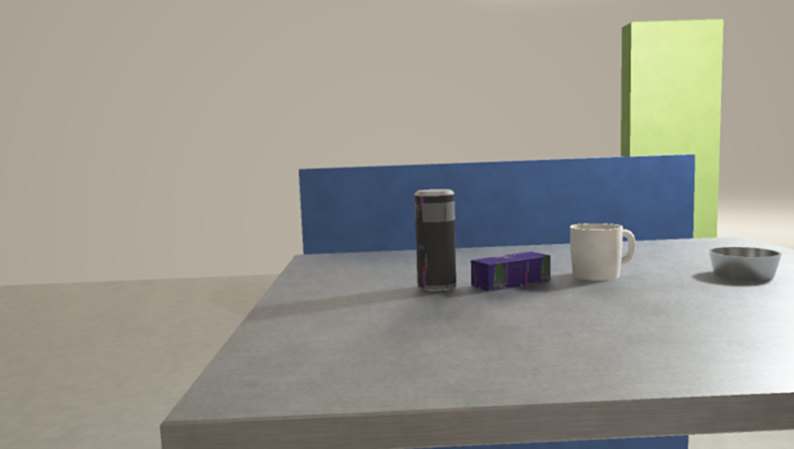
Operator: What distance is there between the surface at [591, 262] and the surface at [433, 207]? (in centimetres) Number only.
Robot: 23.8
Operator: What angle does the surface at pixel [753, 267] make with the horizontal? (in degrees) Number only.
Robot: 77
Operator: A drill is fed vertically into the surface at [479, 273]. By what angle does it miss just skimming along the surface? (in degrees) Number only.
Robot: 0
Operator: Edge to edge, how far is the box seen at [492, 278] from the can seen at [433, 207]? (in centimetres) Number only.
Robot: 2.2
